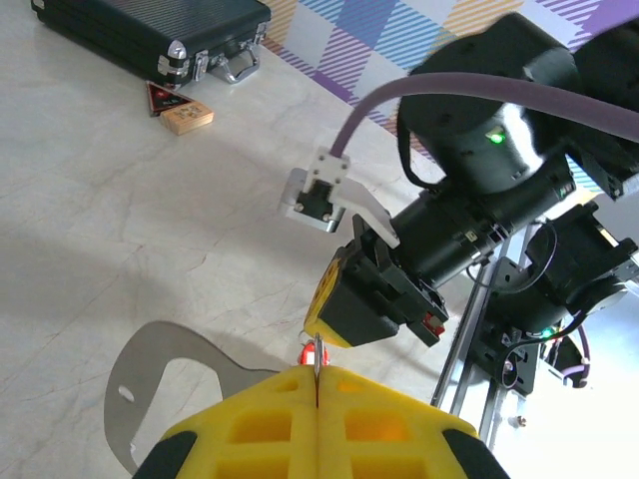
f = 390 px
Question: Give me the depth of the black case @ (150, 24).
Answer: 47.0 centimeters

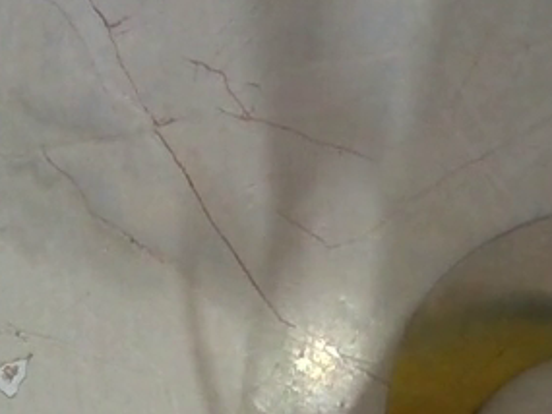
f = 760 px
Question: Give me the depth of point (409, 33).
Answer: 8.3 centimeters

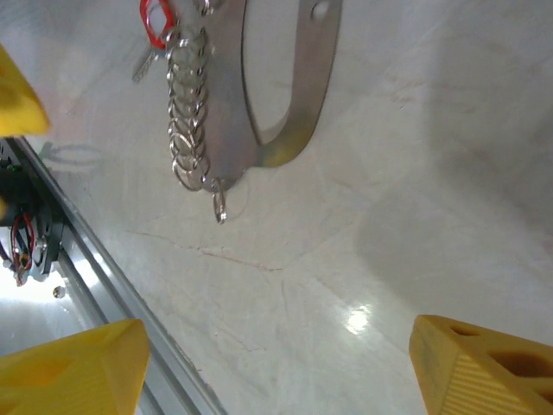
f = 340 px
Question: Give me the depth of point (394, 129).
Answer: 11.4 centimeters

